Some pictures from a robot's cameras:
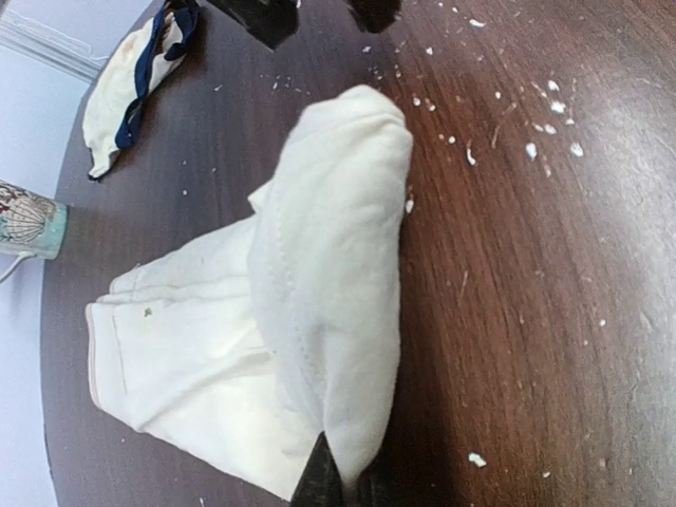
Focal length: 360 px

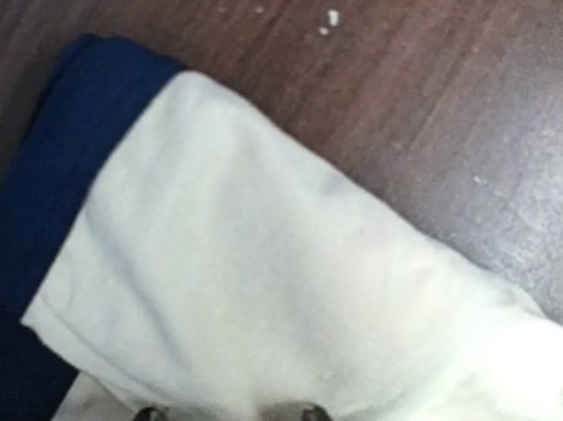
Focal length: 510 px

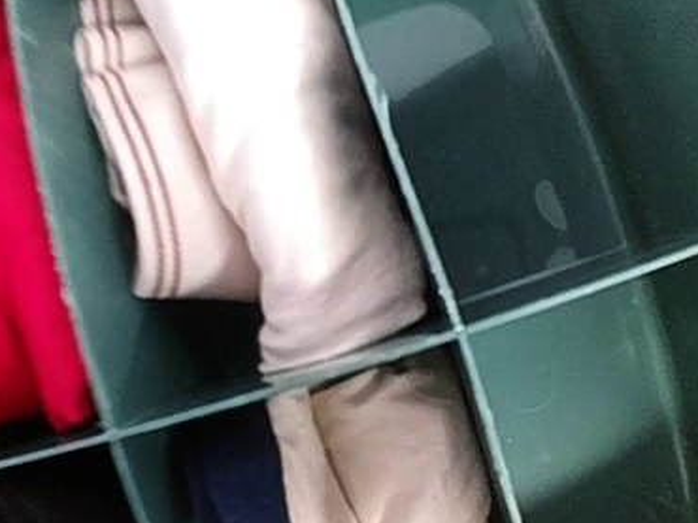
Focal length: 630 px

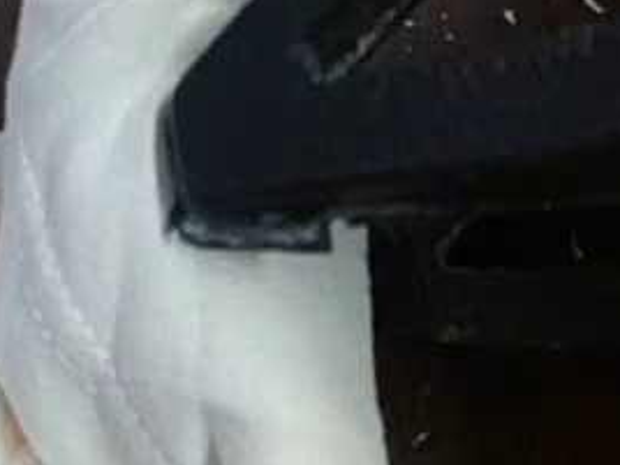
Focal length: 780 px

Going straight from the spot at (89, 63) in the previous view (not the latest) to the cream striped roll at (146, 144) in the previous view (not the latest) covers 2.6 cm.
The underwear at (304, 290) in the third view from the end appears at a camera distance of 8.0 cm.
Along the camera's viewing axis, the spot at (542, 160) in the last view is 5.3 cm out.
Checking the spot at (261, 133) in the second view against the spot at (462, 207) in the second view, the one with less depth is the spot at (261, 133) in the second view.
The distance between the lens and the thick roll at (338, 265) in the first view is 7.4 cm.
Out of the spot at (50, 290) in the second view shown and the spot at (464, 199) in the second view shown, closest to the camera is the spot at (50, 290) in the second view shown.
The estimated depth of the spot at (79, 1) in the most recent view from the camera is 8.5 cm.
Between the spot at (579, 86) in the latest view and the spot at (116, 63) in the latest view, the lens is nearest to the spot at (579, 86) in the latest view.
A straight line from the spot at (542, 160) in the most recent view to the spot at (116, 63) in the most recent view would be 4.8 cm long.
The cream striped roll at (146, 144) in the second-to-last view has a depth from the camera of 12.0 cm.
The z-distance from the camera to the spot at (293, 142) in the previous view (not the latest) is 11.3 cm.
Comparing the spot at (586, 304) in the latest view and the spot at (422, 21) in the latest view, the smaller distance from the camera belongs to the spot at (586, 304) in the latest view.
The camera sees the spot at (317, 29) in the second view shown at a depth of 9.7 cm.
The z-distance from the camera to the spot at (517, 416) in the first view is 7.9 cm.
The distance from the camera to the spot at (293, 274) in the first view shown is 7.6 cm.
